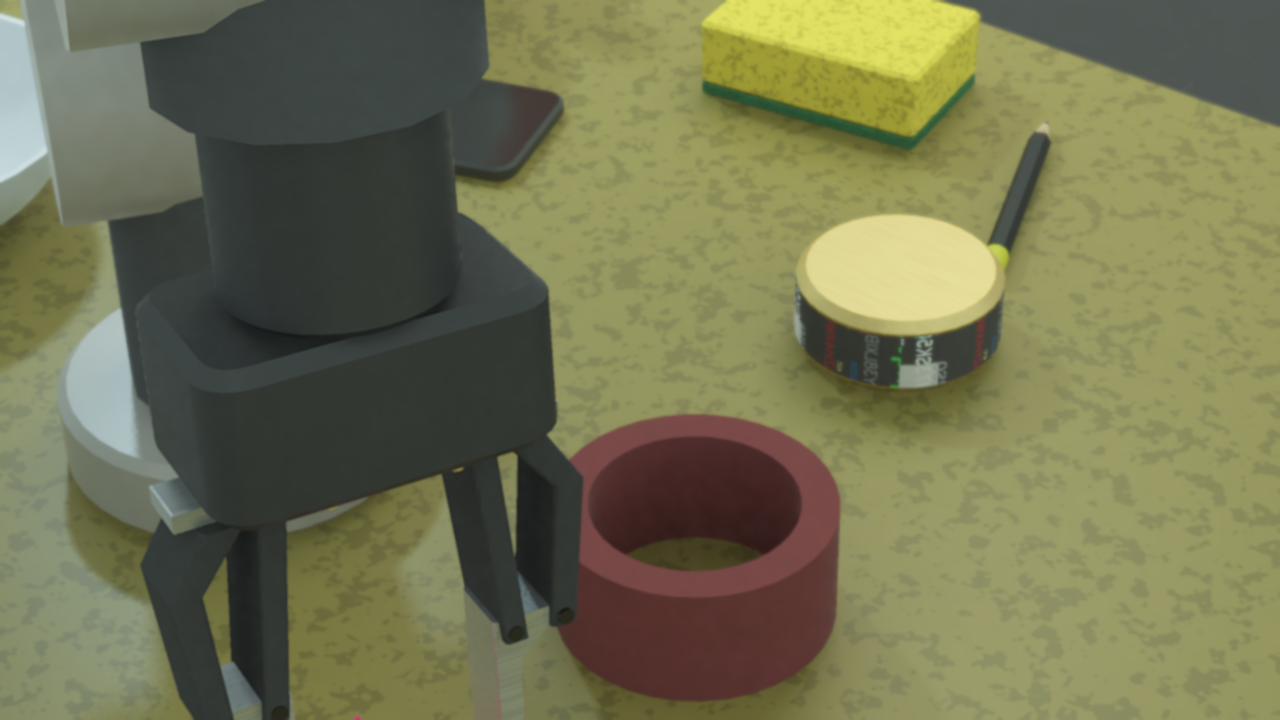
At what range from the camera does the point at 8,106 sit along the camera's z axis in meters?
1.225

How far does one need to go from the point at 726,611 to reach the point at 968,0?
2.441 m

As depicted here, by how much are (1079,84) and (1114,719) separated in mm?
437

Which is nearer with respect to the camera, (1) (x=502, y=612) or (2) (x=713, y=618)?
(1) (x=502, y=612)

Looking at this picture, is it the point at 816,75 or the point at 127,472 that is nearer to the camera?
the point at 127,472

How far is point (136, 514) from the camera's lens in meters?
1.003

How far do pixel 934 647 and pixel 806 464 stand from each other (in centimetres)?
8.0

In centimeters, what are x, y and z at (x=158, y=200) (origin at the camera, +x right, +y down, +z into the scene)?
(-16.9, -5.6, 93.9)

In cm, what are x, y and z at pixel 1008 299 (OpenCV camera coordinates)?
(15.6, -2.6, 112.9)

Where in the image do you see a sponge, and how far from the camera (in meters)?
[844, 62], 1.219 meters

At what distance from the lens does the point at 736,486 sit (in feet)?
3.232

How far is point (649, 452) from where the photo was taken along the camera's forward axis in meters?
0.976

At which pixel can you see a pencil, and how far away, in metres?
(1019, 194), 1.176 metres

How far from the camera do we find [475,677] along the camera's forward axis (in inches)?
29.00

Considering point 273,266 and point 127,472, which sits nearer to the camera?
point 273,266

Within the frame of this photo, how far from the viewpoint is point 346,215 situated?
614mm

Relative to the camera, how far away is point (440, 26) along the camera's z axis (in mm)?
597

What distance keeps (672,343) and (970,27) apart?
0.813 feet

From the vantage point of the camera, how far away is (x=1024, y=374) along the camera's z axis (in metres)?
1.085
